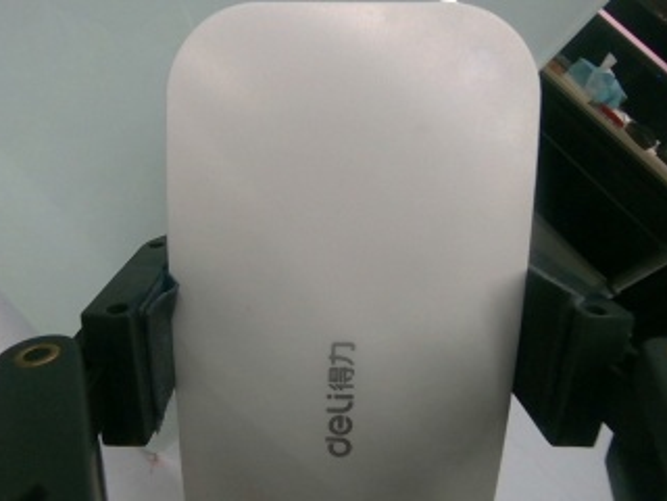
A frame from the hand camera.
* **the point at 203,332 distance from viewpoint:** 0.08 m
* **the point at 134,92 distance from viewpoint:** 0.14 m
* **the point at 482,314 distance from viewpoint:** 0.08 m
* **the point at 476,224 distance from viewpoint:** 0.08 m
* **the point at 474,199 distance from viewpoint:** 0.08 m
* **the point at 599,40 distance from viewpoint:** 1.34 m
